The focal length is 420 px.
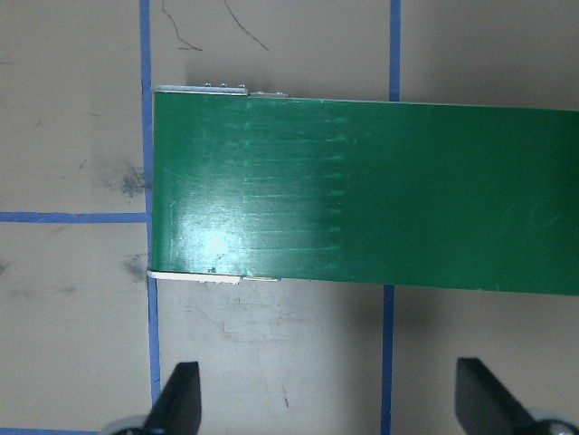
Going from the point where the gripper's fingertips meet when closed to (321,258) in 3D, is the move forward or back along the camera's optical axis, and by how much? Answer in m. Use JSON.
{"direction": "forward", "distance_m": 0.194}

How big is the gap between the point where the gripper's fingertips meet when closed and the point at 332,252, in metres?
0.197

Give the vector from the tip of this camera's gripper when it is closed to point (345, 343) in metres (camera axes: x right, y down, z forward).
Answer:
(0.041, 0.072, 0.268)

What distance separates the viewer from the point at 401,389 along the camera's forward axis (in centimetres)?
43.0

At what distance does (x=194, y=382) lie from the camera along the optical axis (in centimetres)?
13.9

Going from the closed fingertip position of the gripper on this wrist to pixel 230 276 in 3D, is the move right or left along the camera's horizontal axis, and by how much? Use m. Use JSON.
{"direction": "left", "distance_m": 0.066}

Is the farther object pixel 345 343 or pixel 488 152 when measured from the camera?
pixel 345 343

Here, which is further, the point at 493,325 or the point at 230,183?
the point at 493,325

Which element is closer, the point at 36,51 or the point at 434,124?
the point at 434,124

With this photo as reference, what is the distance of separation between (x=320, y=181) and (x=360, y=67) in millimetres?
133

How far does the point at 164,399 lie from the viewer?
120 millimetres

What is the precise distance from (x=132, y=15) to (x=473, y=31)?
33.0cm

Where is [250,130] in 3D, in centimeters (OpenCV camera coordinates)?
(-3.6, -7.1, 34.8)

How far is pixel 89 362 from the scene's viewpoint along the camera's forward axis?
0.443 m

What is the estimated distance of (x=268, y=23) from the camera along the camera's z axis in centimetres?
40.5

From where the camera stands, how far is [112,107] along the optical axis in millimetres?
418

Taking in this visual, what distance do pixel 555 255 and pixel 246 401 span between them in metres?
0.326

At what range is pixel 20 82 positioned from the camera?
0.420 meters

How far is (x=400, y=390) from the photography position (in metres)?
0.430

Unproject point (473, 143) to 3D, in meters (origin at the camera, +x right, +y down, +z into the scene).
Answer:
(0.148, -0.060, 0.344)

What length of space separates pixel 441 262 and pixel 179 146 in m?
0.241

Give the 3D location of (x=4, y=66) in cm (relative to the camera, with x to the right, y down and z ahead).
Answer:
(-29.2, -15.1, 41.9)

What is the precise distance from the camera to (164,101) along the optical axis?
0.346 m

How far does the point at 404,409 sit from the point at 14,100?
508 mm

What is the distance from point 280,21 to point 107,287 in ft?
1.049
